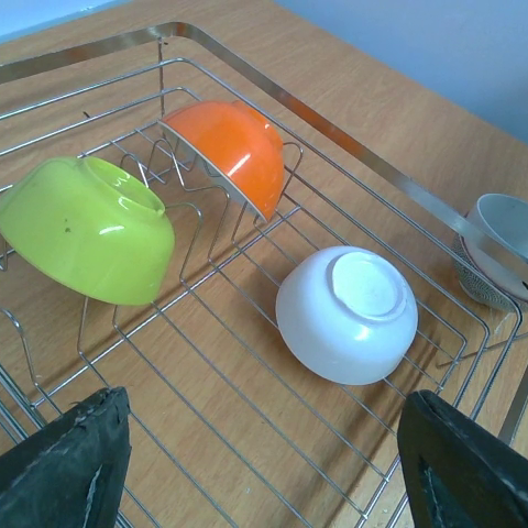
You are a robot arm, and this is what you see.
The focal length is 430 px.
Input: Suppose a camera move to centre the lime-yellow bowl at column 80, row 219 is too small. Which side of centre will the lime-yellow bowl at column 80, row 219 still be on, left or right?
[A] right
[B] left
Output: [B] left
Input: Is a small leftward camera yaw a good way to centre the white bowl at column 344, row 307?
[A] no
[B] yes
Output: [A] no
